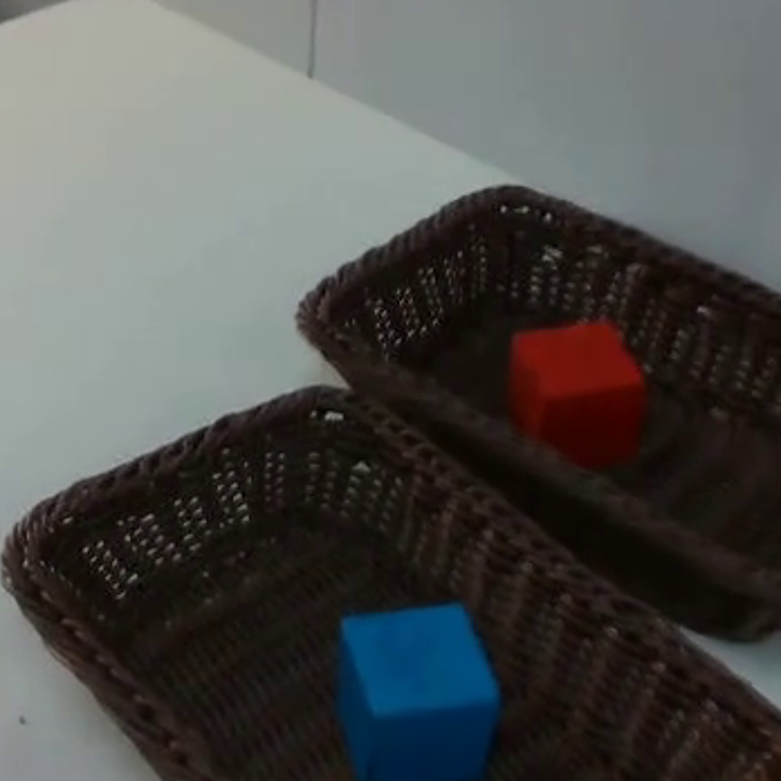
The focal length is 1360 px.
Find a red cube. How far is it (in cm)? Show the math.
Location: (577, 387)
Endpoints: (510, 394), (645, 394)
Size in the image = 645 - 510 = 135 px
True size ~ 6.2 cm
Distance from the camera = focal length * true size / size in the image = 1360 * 6.2 / 135 = 62.5 cm
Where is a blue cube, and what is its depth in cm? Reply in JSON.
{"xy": [418, 683], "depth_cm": 49.6}
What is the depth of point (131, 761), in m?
0.543
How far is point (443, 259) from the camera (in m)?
0.718
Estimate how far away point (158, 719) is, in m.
0.480
